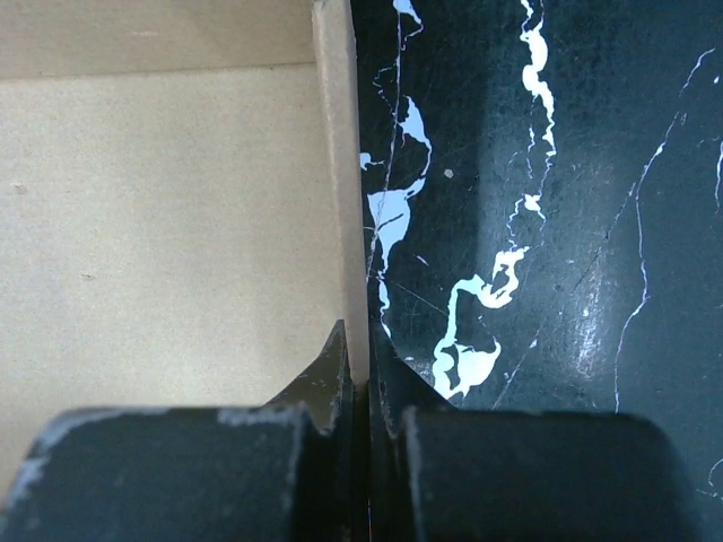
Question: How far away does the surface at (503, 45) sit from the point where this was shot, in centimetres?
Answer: 12.9 cm

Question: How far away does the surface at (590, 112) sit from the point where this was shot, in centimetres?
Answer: 13.3 cm

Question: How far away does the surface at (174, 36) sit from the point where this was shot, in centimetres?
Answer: 12.8 cm

